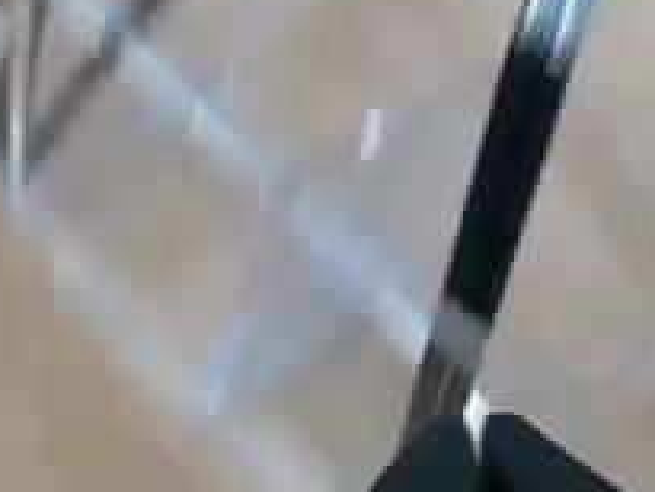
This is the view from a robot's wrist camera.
Is it the case that the spot at pixel column 212, row 269 lies farther from the camera than the spot at pixel column 519, row 142?
[A] No [B] Yes
B
Depth difference? the spot at pixel column 369, row 244 vs. the spot at pixel column 65, row 321.
[A] 0.020 m [B] 0.038 m
B
Estimate the distance between the camera and the spot at pixel column 68, row 190.
[A] 0.245 m [B] 0.540 m
A
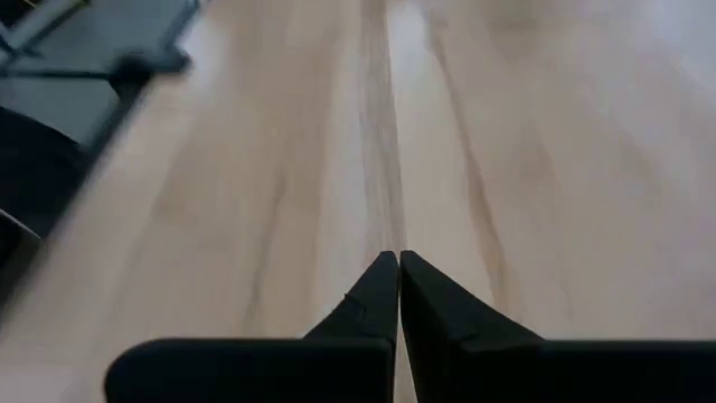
Is it the case that the spot at pixel column 503, row 86 lies farther from the camera than the spot at pixel column 589, row 179?
[A] No [B] Yes
B
Estimate the distance between the camera and the spot at pixel column 248, row 131.
[A] 0.484 m [B] 0.238 m
B
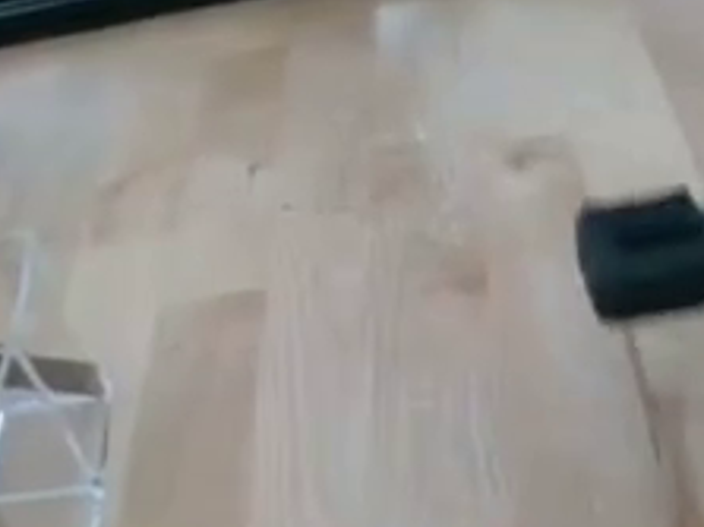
Is it the case that the spot at pixel column 168, row 323 lies farther from the camera than the spot at pixel column 484, row 506?
[A] Yes [B] No
A
Estimate the distance between the camera and the spot at pixel column 642, row 279.
[A] 0.068 m [B] 0.290 m [C] 0.141 m
B
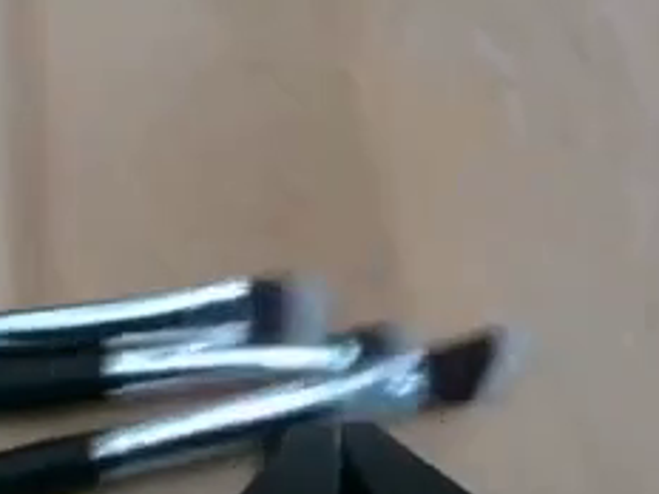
Is it the case that the spot at pixel column 404, row 1 lies farther from the camera than the spot at pixel column 151, row 486?
[A] Yes [B] No
A
Estimate the distance between the camera and the spot at pixel column 583, row 415.
[A] 0.243 m [B] 0.058 m [C] 0.028 m [D] 0.118 m
D
